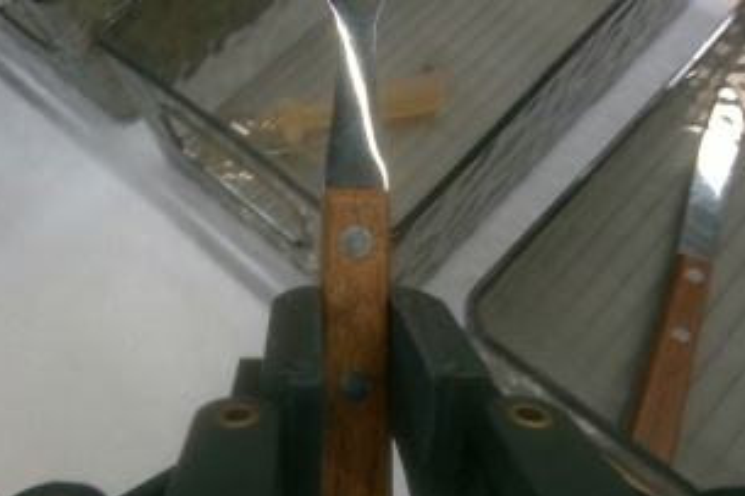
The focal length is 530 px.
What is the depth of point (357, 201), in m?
0.087
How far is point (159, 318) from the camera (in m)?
0.240
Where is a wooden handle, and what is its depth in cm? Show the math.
Location: (655, 431)
Opposite edges: (653, 353), (693, 363)
Span in pixels = √((693 − 653)² + (363 − 353)²) = 41 px
Physical span ≈ 1.5 cm
Depth = focal length × physical span / span in pixels = 530 × 1.5 / 41 = 19.4 cm
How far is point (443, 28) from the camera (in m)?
0.291
